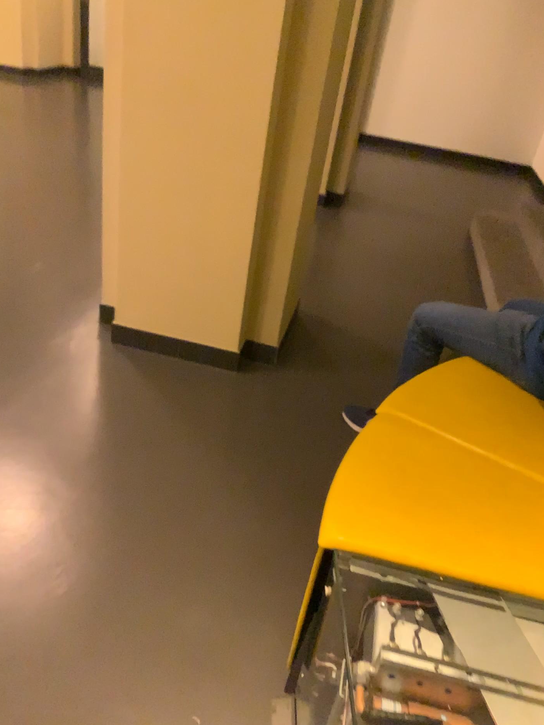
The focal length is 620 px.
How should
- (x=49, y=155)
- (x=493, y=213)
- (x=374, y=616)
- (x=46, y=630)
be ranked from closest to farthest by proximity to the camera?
(x=374, y=616) < (x=46, y=630) < (x=49, y=155) < (x=493, y=213)

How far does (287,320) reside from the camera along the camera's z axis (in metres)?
2.69

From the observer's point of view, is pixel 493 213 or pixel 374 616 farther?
pixel 493 213

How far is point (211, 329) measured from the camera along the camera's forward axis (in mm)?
2516

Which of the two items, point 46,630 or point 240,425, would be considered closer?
point 46,630

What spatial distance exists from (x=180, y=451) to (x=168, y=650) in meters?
0.74

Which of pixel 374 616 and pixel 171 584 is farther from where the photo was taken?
pixel 171 584

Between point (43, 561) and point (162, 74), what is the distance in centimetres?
156

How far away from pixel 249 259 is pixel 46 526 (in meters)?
1.18

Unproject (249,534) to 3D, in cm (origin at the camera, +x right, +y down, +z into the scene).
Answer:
(-7, 51, 183)

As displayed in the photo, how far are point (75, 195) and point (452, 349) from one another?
118 inches

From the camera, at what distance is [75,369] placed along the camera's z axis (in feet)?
7.91

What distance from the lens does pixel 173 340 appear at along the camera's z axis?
2.58m

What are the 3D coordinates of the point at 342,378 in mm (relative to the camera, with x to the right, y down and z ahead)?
(301, 69, 2660)

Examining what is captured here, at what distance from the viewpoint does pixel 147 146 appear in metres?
2.19

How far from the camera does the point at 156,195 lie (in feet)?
7.44

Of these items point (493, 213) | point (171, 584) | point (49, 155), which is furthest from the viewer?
point (493, 213)

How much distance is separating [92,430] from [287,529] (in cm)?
75

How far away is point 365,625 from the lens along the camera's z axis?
1.21m

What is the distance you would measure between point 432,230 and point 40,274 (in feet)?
9.23

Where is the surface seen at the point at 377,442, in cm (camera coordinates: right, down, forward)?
(25, 19, 148)

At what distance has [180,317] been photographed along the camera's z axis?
2521 mm

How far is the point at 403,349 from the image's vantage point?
6.88 ft
